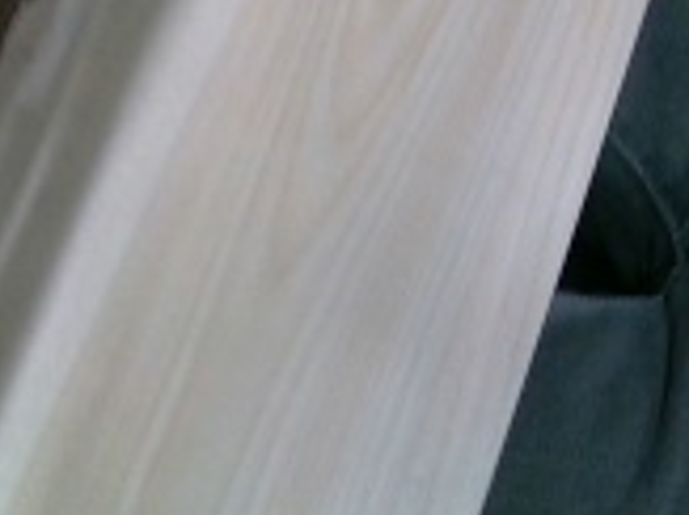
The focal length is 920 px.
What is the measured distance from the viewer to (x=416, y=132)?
0.240m

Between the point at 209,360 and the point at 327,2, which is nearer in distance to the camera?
the point at 209,360

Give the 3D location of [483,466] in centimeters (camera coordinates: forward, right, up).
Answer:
(23.5, 3.3, -5.1)

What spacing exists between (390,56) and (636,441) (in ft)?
0.575

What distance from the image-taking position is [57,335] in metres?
0.204

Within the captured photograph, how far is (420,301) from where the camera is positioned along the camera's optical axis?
235mm

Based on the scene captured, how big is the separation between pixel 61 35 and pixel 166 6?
2.7 centimetres

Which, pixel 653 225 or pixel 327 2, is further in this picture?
pixel 653 225

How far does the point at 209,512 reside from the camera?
0.211 meters

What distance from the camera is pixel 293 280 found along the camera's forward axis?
0.735ft

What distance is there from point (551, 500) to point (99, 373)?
17.7cm

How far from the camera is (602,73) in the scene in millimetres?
261

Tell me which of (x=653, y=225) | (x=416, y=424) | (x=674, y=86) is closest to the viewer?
(x=416, y=424)

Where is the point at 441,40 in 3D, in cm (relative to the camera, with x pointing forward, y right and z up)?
(24.5, 2.5, 5.8)

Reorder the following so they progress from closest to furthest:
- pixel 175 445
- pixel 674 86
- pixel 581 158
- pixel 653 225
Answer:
pixel 175 445 < pixel 581 158 < pixel 674 86 < pixel 653 225

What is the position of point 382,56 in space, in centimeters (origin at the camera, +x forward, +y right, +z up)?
(23.9, 0.9, 5.3)

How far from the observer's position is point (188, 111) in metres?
0.220

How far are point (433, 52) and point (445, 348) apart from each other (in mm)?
77

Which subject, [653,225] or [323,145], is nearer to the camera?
[323,145]

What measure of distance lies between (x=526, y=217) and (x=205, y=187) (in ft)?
0.282

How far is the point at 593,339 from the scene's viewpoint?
35.5 cm

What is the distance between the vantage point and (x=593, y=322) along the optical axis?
1.177ft

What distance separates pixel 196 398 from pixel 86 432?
0.026 m
